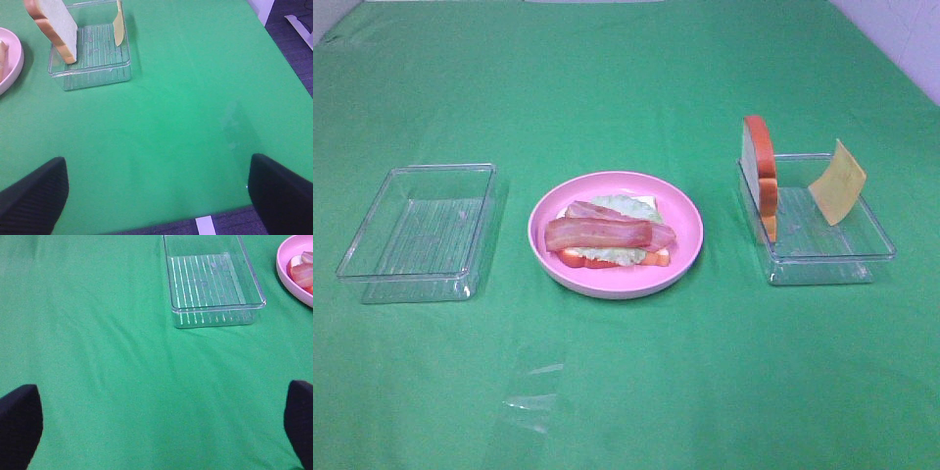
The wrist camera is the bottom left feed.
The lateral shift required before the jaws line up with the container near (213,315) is 8.2 cm right.
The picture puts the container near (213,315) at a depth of 46.1 cm.
